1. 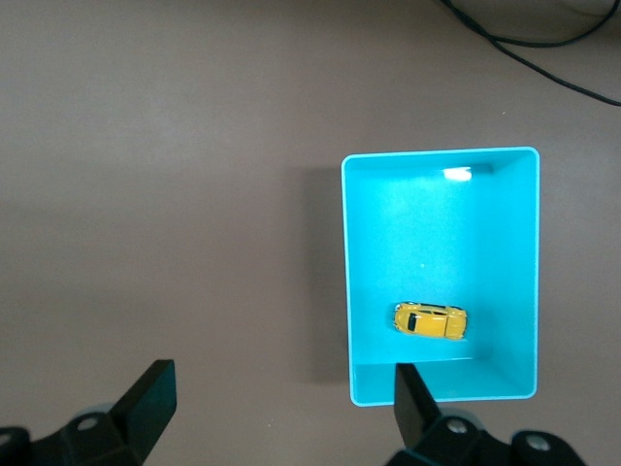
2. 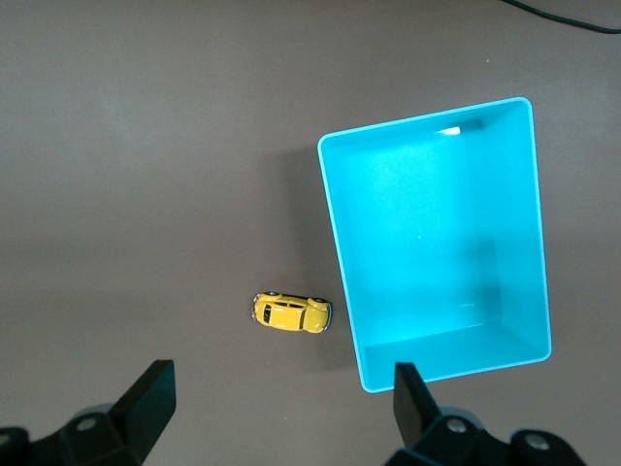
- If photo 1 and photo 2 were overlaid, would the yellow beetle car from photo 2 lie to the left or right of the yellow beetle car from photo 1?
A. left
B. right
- A.
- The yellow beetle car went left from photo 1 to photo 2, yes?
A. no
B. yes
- B.
